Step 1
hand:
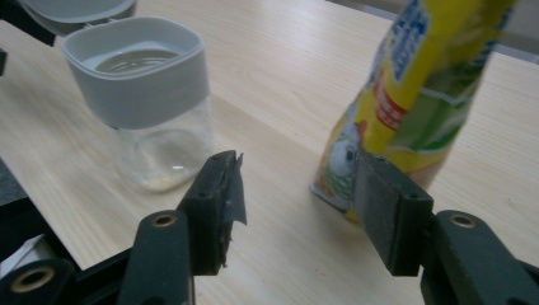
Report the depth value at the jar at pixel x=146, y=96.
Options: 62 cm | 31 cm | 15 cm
15 cm
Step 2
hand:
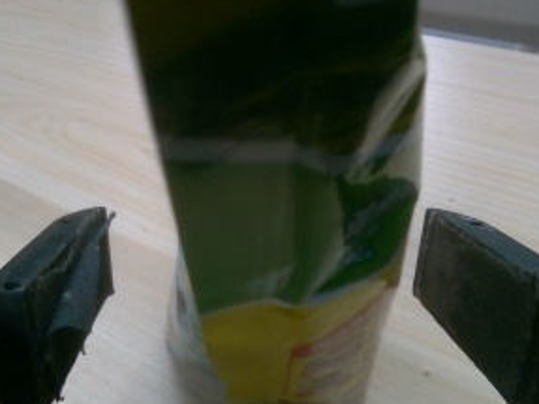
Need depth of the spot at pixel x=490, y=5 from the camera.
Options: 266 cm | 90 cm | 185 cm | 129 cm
129 cm
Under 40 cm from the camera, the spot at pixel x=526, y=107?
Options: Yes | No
Yes
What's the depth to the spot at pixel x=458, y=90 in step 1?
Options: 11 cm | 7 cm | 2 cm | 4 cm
11 cm
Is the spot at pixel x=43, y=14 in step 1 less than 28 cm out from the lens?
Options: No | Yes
Yes
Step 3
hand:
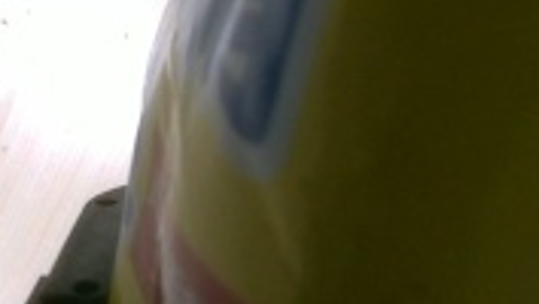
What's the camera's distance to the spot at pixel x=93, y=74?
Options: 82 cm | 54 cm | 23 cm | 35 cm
35 cm
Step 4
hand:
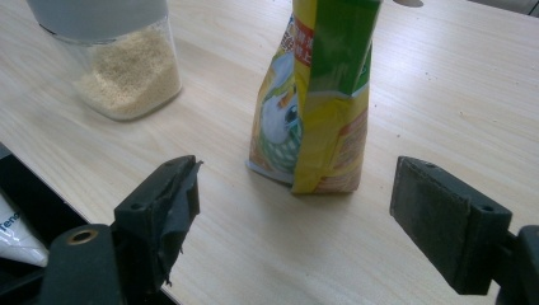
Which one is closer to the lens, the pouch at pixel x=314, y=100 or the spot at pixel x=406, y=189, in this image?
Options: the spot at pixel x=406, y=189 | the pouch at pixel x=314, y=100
the spot at pixel x=406, y=189
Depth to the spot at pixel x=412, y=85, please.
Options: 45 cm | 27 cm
27 cm
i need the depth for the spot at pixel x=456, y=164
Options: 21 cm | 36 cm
21 cm
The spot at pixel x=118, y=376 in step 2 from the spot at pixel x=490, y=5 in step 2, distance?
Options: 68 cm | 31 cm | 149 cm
149 cm
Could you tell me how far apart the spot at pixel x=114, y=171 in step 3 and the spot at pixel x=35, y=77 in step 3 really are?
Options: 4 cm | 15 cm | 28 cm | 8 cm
15 cm
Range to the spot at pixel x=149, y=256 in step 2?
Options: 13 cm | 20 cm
20 cm
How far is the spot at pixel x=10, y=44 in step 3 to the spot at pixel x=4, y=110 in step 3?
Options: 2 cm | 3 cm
3 cm
